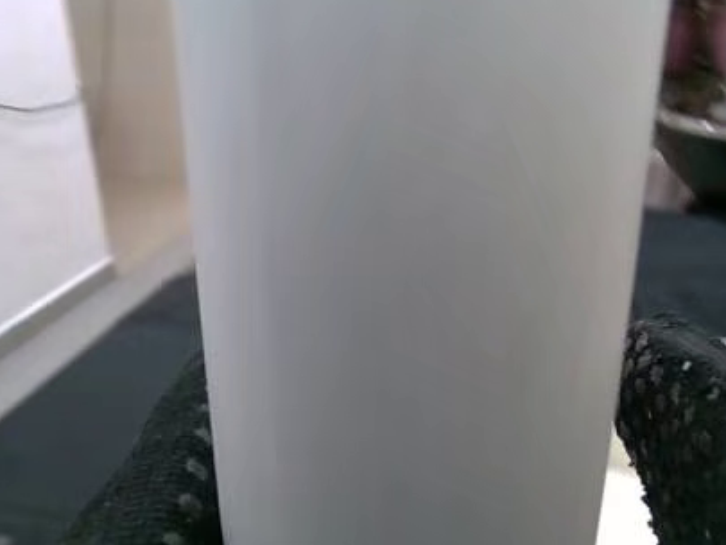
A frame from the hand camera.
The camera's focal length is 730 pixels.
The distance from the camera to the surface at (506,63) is 5.2 cm.
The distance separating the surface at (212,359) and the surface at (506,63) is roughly 3.3 cm.
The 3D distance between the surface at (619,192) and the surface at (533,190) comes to 0.8 cm.
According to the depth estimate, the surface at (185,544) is 6.1 cm from the camera.
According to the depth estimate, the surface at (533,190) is 5.4 cm from the camera.
